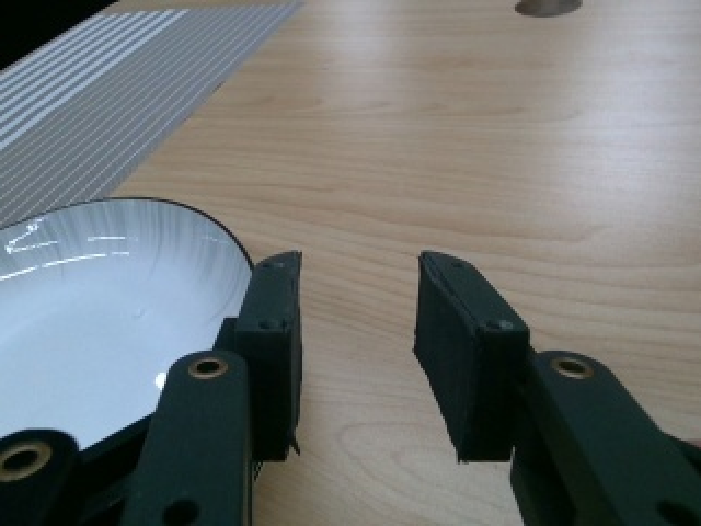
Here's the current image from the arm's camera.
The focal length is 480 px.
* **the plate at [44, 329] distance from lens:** 20 centimeters
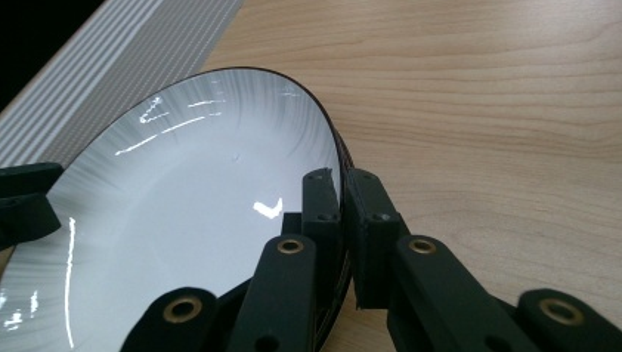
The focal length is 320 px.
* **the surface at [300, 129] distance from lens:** 16 centimeters
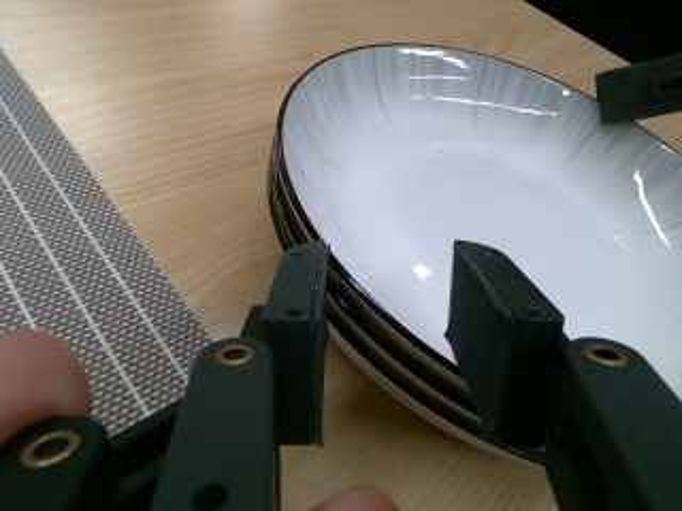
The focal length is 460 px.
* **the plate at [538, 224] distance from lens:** 19 centimeters
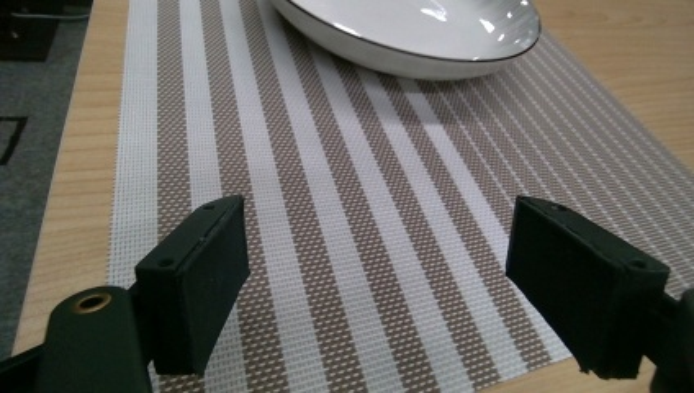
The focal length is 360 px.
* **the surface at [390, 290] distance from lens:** 13 centimeters
